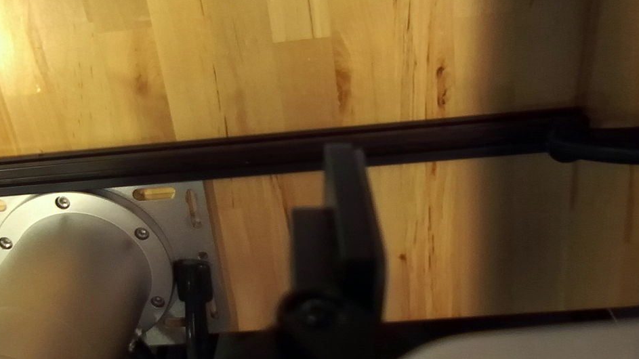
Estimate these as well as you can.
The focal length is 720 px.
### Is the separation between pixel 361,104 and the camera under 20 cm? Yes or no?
No

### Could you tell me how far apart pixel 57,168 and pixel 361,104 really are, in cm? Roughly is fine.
20 cm

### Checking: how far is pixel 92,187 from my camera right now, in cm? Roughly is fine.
47 cm

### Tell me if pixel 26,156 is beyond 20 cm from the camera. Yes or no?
Yes

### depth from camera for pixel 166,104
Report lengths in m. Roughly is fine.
0.45 m

